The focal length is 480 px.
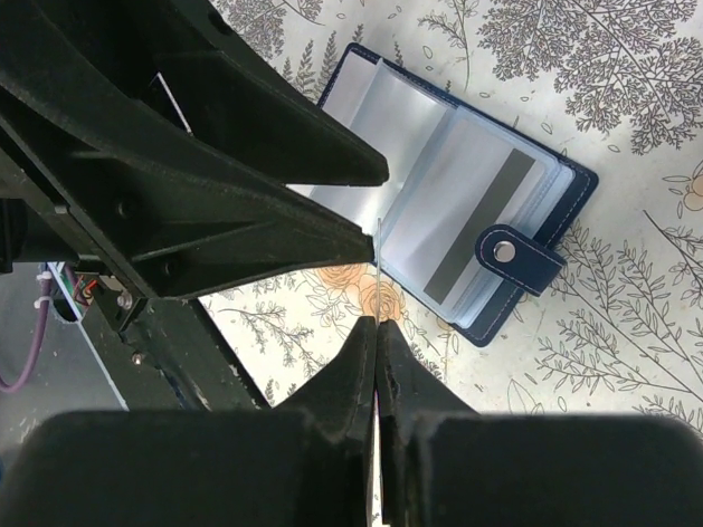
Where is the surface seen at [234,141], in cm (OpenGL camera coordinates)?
(-4.6, 4.8, -19.4)

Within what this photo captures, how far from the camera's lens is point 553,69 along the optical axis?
0.754ft

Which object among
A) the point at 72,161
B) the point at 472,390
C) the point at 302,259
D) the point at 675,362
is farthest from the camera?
the point at 472,390

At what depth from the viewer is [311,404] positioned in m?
0.079

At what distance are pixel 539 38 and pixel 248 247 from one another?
0.582 feet

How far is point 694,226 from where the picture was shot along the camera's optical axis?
19.9 centimetres

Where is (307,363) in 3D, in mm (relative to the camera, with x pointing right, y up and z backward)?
(-28, -65, -316)

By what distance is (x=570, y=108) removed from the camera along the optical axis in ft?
0.741

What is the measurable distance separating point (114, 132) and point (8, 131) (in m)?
0.023

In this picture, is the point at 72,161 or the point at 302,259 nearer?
the point at 72,161

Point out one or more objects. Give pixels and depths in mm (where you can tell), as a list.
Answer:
- striped card (477,223)
- card holder (428,162): 257 mm

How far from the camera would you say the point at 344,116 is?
29.3 centimetres

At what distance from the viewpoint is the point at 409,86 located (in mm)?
263

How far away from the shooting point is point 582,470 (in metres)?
0.030

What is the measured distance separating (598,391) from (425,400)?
0.178 metres

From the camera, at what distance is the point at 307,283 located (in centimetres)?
31.5

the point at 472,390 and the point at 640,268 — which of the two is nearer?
the point at 640,268

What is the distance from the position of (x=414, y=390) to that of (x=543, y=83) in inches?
7.96
